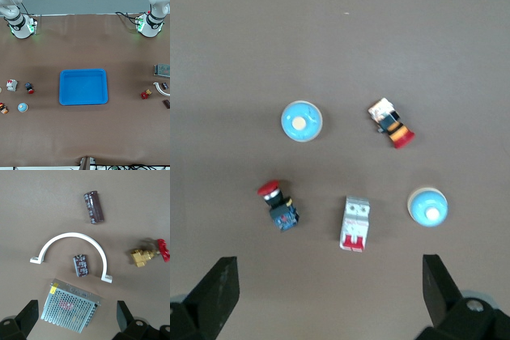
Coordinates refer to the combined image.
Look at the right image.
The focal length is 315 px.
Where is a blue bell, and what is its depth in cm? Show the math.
Pixel: (426, 206)
Endpoints: (413, 192), (442, 221)
Apparent size = sqrt((442 - 413)^2 + (221 - 192)^2) = 41 px
Physical size ≈ 6.4 cm
Distance from the camera = focal length * physical size / apparent size = 315 * 6.4 / 41 = 49.2 cm
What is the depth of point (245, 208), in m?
0.53
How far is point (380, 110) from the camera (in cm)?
47.5
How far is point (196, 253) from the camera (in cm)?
54.2
